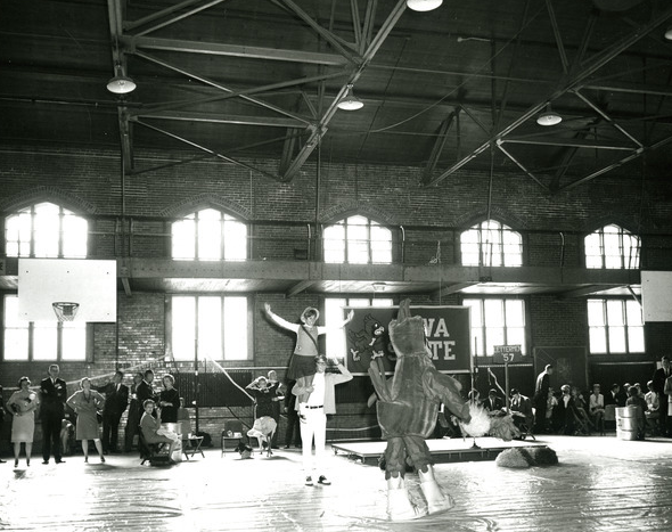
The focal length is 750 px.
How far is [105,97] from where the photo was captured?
1562 cm

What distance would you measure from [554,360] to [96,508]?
13.6m

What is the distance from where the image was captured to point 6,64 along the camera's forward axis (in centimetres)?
1426

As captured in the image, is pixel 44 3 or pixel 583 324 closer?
pixel 44 3

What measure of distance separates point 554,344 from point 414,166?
5.62 metres

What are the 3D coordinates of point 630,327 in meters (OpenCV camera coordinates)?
(7.59, 1.59, 19.15)

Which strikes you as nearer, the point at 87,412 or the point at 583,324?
the point at 87,412

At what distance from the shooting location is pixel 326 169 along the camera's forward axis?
58.6 ft

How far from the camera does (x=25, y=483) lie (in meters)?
9.52

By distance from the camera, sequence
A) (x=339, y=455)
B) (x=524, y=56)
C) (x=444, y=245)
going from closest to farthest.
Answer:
(x=339, y=455)
(x=524, y=56)
(x=444, y=245)

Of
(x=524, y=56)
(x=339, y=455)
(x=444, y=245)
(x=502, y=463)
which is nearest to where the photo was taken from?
(x=502, y=463)

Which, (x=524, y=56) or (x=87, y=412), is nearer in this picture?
(x=87, y=412)

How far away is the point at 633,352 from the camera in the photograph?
750 inches

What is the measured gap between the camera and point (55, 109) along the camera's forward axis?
15.7 metres

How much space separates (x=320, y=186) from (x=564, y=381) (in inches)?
302

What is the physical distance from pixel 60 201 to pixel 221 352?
15.6 ft

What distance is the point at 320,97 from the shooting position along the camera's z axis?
1368 cm

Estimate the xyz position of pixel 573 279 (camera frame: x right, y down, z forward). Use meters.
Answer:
(5.26, 0.30, 16.46)

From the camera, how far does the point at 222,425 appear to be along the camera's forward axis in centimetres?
1613

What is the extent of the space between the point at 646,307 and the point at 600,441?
360 centimetres

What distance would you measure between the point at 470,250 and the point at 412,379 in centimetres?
1272

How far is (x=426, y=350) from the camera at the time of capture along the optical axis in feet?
21.2

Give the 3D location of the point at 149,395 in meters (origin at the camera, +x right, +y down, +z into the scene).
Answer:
(-3.32, 2.31, 13.39)
